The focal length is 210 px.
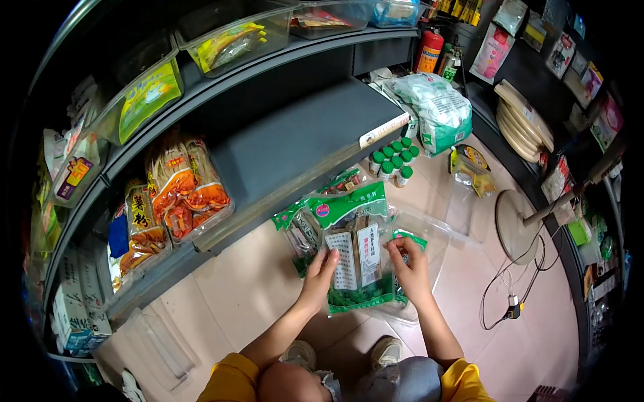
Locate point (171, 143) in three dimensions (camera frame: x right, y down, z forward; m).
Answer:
(-0.351, -0.135, 0.373)

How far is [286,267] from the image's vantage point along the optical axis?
64.9 centimetres

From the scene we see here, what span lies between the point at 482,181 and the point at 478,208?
0.15 m

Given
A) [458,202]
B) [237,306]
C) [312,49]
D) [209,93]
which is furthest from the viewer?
[458,202]

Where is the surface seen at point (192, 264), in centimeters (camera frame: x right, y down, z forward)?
(-45.7, 22.2, 59.9)

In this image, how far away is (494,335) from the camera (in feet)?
1.58

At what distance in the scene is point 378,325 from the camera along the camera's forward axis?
557mm

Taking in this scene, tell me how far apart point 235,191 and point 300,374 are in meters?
0.53

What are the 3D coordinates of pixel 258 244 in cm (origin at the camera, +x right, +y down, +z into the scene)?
(-22.0, 14.7, 67.5)

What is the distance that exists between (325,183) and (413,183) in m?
0.37

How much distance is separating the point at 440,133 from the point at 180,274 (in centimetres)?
116.4

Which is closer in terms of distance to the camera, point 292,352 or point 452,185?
point 292,352

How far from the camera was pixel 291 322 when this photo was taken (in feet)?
0.95

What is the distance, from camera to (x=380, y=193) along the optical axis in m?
0.31

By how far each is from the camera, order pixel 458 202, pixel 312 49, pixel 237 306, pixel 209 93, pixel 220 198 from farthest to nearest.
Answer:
pixel 458 202 → pixel 237 306 → pixel 220 198 → pixel 312 49 → pixel 209 93

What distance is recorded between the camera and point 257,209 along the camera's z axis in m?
0.58

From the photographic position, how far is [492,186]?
75.2 cm

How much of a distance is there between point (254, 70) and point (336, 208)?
29.2 cm

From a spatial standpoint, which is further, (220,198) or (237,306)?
(237,306)

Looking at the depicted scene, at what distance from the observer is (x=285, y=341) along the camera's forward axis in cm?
28.0

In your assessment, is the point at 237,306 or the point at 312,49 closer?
the point at 312,49

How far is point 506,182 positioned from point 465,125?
16.46 inches

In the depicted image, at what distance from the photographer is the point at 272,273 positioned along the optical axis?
649 mm
